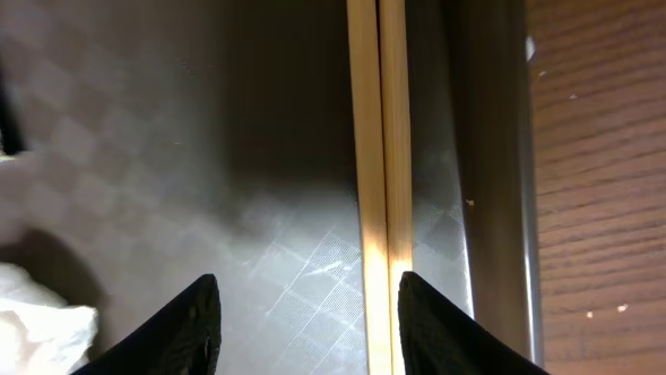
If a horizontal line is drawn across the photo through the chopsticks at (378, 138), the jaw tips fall below it.
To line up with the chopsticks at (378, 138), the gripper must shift right.
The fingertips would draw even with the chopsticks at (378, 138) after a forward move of 2.4 centimetres.
